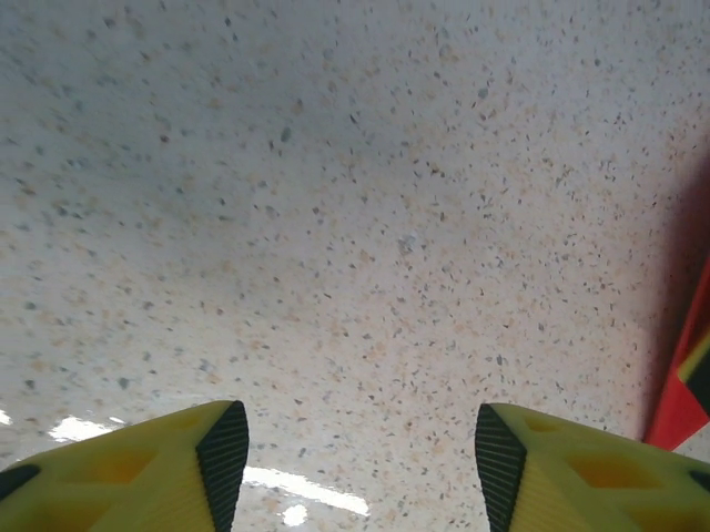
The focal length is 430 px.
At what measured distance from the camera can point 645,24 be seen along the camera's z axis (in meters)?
0.20

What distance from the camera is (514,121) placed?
186 millimetres

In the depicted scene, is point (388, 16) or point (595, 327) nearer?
point (388, 16)

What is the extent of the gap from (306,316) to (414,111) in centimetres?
9.2

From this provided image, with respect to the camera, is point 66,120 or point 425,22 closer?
point 66,120

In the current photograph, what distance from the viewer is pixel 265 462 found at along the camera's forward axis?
171 mm

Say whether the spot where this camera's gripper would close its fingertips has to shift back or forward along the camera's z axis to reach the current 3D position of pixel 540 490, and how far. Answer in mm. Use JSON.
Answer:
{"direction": "back", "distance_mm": 27}

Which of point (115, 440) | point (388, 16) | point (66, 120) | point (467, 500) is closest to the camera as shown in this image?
point (115, 440)

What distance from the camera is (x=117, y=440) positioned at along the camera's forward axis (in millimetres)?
71

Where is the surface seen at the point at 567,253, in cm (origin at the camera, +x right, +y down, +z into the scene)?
(10.1, -0.6, 20.4)

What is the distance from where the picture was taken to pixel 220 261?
0.16 m

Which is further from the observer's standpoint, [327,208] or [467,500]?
[467,500]

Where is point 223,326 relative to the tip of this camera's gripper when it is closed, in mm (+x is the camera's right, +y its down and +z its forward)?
(-50, -12, 66)

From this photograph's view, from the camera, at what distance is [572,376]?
0.705ft

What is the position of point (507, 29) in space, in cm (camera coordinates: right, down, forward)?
(6.4, -9.9, 18.0)

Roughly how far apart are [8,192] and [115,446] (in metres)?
0.11

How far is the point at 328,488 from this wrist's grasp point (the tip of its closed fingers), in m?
0.11

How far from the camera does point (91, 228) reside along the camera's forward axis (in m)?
0.14

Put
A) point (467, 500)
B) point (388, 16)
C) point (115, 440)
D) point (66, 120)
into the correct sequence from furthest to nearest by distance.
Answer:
point (467, 500) > point (388, 16) > point (66, 120) > point (115, 440)

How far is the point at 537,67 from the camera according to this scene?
0.19 metres

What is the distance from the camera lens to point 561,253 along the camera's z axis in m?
0.20

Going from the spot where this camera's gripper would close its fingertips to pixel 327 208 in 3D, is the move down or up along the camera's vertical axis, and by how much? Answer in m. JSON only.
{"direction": "up", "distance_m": 0.056}

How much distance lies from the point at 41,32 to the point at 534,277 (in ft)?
0.68

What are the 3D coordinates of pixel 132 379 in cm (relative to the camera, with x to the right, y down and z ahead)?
(-7.9, 4.0, 15.2)

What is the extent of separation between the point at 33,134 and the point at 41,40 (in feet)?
0.09

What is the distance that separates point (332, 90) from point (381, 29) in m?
0.03

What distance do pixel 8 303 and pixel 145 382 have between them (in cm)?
5.0
